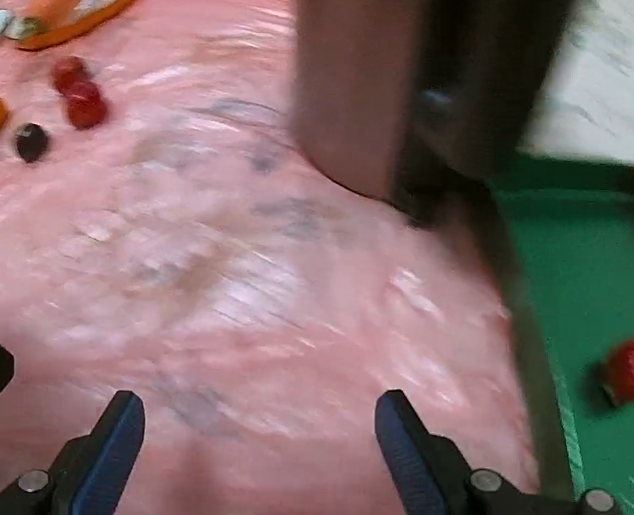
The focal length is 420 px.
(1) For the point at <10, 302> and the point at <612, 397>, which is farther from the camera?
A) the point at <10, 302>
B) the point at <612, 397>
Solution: A)
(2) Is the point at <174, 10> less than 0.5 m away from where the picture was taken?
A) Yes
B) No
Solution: A)
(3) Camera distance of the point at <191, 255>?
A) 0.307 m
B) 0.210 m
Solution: B)
